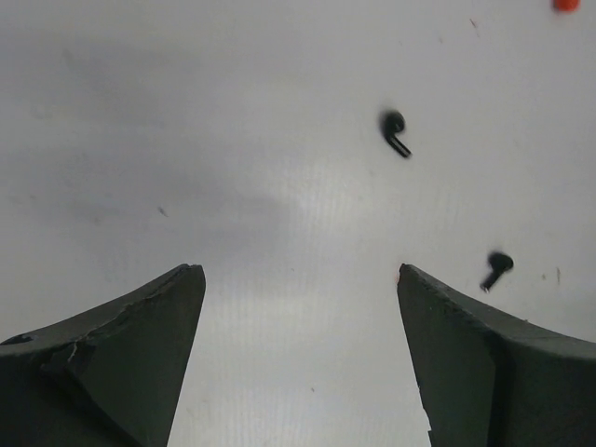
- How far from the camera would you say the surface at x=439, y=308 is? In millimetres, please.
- 101 mm from the camera.
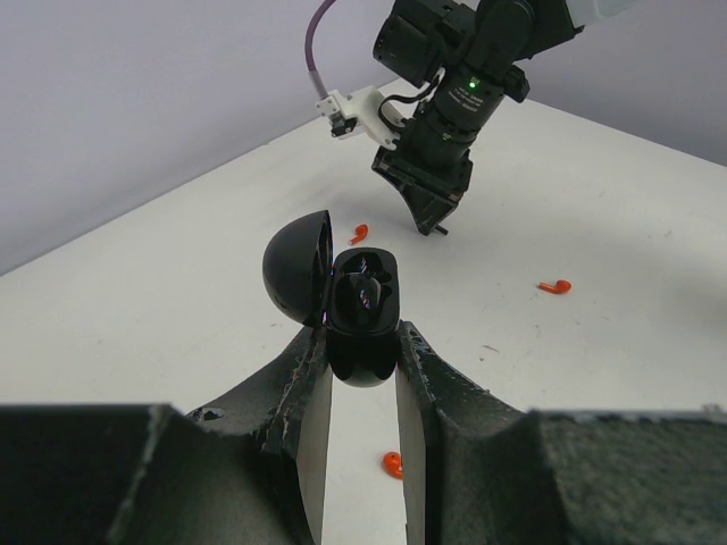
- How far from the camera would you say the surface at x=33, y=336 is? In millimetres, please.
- 452 mm from the camera.
